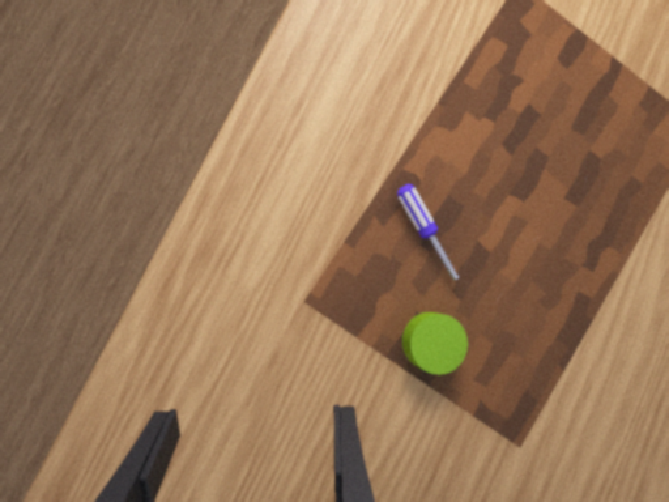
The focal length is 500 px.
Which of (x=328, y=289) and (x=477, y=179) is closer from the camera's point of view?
(x=328, y=289)

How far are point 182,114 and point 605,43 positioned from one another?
3.579 feet

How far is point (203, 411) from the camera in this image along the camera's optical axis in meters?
0.380

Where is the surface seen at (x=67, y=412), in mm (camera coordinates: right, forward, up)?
(-658, 1229, -398)

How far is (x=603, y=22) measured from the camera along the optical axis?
45.6 cm

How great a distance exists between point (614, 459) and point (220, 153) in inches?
16.67

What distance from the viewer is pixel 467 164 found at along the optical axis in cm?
42.6

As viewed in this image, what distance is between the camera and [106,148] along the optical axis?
128.0 cm

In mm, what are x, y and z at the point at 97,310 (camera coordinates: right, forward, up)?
(-596, 1254, -149)

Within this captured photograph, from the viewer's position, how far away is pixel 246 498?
1.252ft

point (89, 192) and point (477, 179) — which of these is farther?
point (89, 192)

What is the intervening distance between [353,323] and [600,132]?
11.09 inches

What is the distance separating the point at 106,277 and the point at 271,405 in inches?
40.22

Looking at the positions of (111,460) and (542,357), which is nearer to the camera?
(111,460)

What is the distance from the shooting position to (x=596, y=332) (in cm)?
43.8

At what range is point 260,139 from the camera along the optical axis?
0.399 meters

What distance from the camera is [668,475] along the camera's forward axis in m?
0.441
